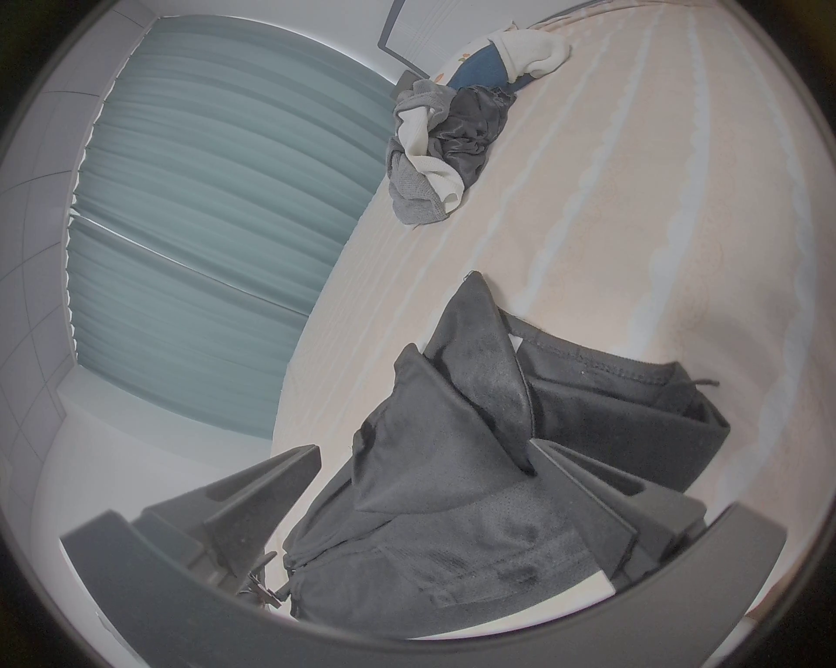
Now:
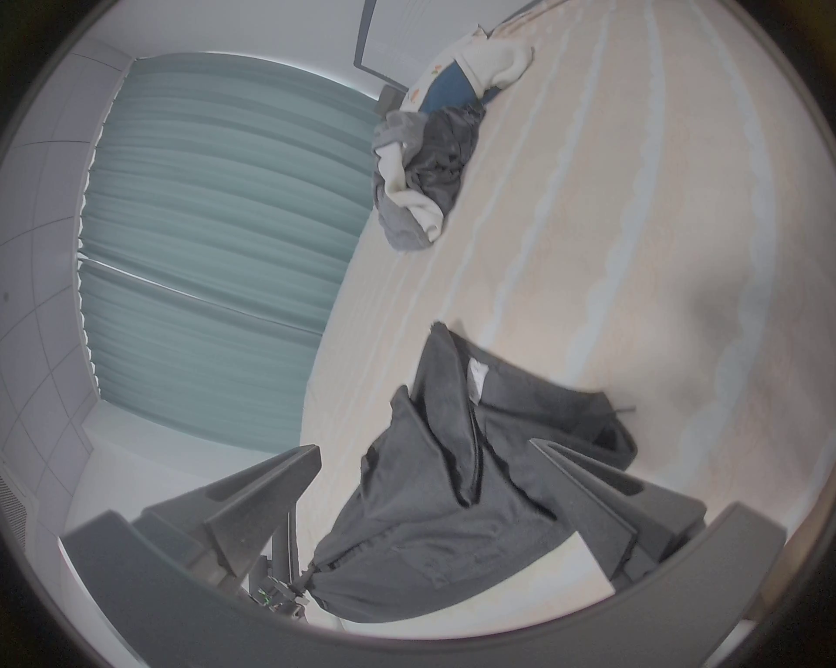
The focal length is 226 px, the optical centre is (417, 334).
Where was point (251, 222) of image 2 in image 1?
[249, 192]
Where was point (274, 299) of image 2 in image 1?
[263, 275]
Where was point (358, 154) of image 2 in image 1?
[369, 136]
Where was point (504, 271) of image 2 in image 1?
[543, 237]
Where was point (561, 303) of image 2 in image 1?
[617, 269]
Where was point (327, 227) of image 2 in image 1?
[326, 206]
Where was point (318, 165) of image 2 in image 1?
[326, 142]
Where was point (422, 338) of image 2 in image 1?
[431, 312]
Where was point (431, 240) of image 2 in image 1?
[448, 212]
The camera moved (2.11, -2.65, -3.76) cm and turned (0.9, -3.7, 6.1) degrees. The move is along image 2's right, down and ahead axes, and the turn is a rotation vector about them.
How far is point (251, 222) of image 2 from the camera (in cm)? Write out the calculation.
In image 1: (249, 192)
Lens distortion: too large to triangulate
Depth by eye ≈ 116.3 cm
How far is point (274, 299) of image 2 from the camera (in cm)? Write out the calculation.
In image 1: (263, 275)
Lens distortion: too large to triangulate
Depth by eye ≈ 145.6 cm
